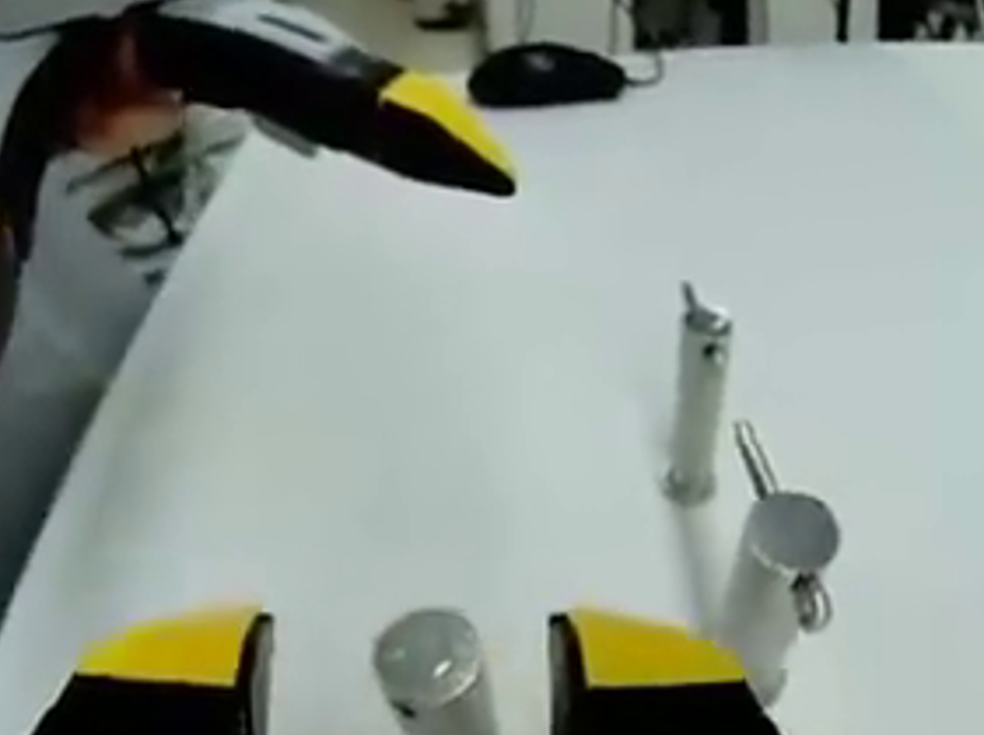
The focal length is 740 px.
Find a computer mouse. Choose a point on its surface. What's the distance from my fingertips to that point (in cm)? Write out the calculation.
Where the fingertips would meet: pixel (409, 629), depth ≈ 12.5 cm
Computer mouse: pixel (534, 75), depth ≈ 47.5 cm
Forward = object depth - fingertip depth = 47.5 - 12.5 = 35.0 cm
Right of the fingertips ≈ 9.4 cm
Down from the fingertips ≈ -20.6 cm
Total distance = sqrt(forward^2 + right^2 + down^2) = sqrt(35.0^2 + 9.4^2 + (-20.6)^2) = 41.7 cm
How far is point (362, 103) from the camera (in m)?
0.206
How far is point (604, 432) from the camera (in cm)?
23.3
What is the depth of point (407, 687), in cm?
10.7
